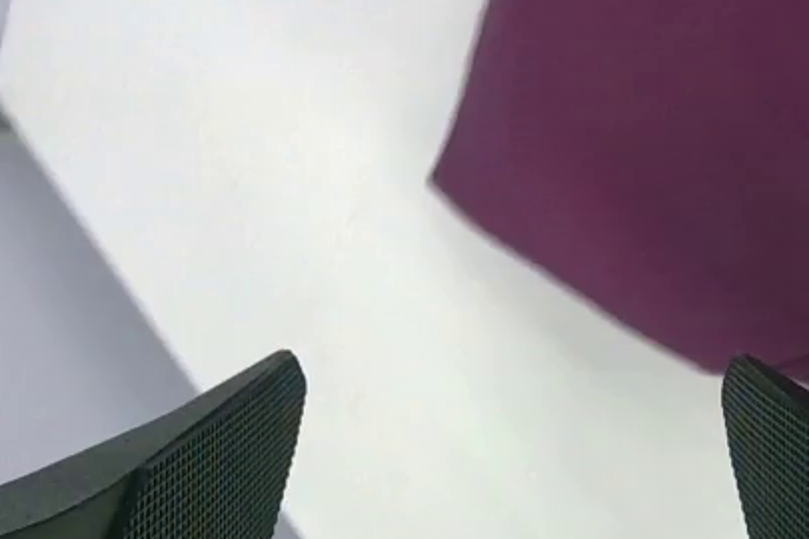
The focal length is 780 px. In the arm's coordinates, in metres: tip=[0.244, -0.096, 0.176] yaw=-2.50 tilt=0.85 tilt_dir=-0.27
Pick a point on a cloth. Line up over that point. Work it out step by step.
Cloth: pixel (806, 98)
Spot straight below the gripper: (779, 229)
Gap right in the picture ≈ 0.017 m
Gap up in the picture ≈ 0.047 m
Picture right, in the arm's axes = (cos(yaw), sin(yaw)) = (cos(-2.50), sin(-2.50)) = (-0.801, -0.598)
Picture up, in the arm's axes = (-sin(yaw), cos(yaw)) = (0.598, -0.801)
Move = gap right · picture right + gap up · picture up = 0.017 · (-0.801, -0.598) + 0.047 · (0.598, -0.801) = (0.014, -0.048) m
New position = tip + move = (0.244, -0.096) + (0.014, -0.048) = (0.258, -0.144) m
Length of the move = √(0.014² + (-0.048)²) = 0.050 m
Lined up before the move (within 0.02 m)? 0.050 ≥ 0.02, so no
